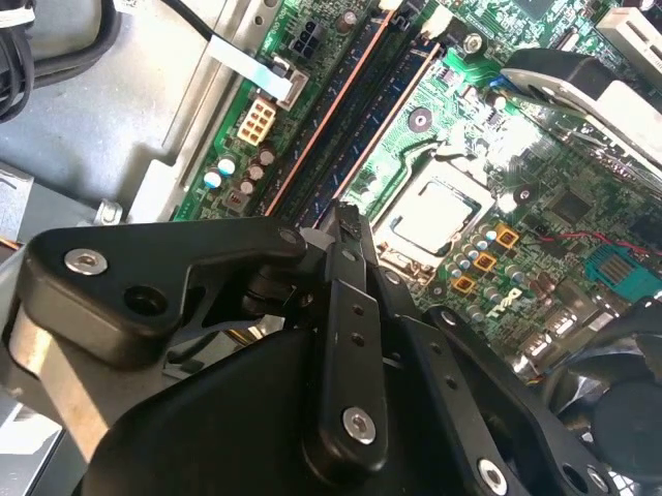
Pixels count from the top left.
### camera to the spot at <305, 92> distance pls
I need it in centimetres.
18.5 centimetres.

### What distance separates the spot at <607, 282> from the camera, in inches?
9.3 inches.

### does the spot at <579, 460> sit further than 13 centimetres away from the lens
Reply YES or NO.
NO.

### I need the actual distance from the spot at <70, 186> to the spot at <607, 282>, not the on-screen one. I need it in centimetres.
30.5 centimetres.

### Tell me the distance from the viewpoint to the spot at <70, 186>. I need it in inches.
8.6 inches.

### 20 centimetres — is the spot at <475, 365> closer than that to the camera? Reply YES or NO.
YES.

